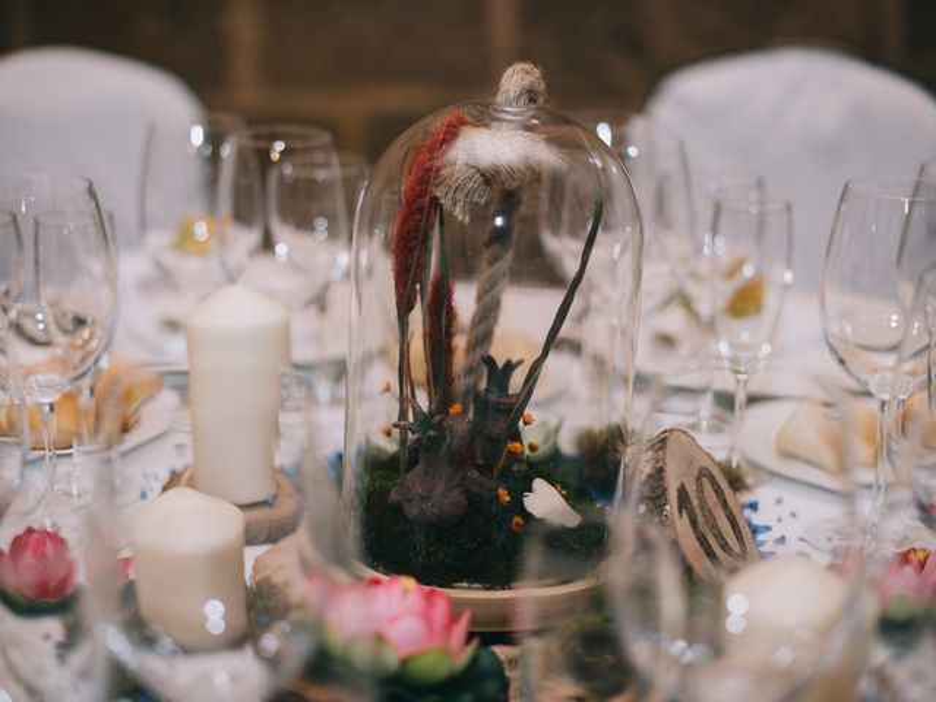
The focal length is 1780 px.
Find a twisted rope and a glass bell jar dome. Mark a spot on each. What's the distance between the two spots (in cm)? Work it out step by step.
Twisted rope: pixel (505, 215), depth: about 104.8 cm
Glass bell jar dome: pixel (490, 341), depth: about 105.2 cm
Difference in the image plane: about 7.5 cm
Depth difference = 105.2 - 104.8 = 0.4 cm
Total distance = sqrt(difference in the image plane^2 + depth difference^2) = sqrt(7.5^2 + 0.4^2) = 7.5 cm
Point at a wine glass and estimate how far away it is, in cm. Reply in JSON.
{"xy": [748, 287], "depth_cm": 130.0}
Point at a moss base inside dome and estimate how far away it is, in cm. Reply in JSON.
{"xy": [476, 531], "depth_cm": 99.2}
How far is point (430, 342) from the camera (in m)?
1.023
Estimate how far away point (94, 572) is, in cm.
80.5
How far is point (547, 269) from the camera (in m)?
1.091
